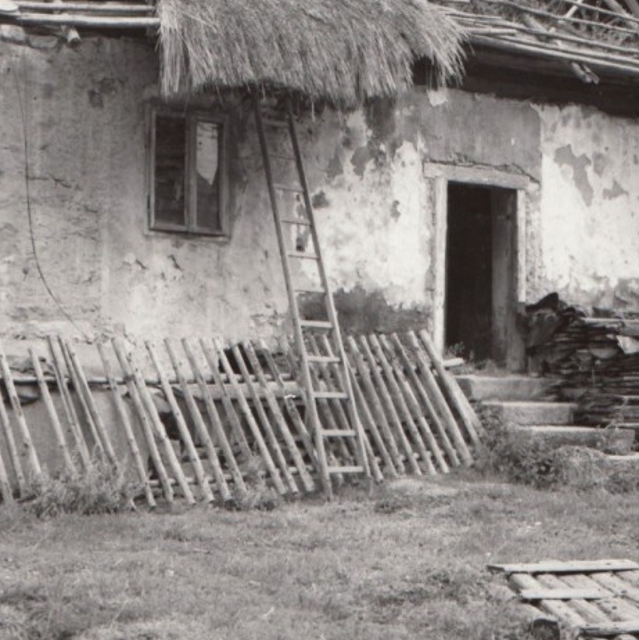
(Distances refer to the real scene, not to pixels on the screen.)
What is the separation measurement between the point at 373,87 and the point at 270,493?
113 inches

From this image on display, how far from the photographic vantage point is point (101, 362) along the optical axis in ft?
32.2

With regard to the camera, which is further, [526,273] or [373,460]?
[526,273]

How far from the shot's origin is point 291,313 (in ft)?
34.8

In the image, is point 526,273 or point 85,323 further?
point 526,273

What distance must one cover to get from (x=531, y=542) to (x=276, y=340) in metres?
3.59

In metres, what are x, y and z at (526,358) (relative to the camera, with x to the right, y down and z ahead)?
(1.72, 0.32, 12.09)

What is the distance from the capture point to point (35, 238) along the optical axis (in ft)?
32.6

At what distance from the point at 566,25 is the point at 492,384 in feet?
11.0

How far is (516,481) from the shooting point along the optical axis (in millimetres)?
9915

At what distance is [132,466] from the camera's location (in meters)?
9.22

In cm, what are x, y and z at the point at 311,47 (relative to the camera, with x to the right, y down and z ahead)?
(-5, -181, 972)

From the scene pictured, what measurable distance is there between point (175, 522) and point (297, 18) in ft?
11.9

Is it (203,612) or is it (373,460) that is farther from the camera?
(373,460)

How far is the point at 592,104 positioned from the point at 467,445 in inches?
153

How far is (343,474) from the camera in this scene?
9.70 m

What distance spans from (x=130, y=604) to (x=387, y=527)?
253cm

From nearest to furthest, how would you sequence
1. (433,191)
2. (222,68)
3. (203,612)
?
(203,612) → (222,68) → (433,191)

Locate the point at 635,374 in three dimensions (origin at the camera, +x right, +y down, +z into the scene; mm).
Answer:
(2384, 414, 10890)

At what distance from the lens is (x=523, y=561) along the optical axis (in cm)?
696

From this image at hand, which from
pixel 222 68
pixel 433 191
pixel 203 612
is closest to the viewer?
pixel 203 612

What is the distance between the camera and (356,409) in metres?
10.1

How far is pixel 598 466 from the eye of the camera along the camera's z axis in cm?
977
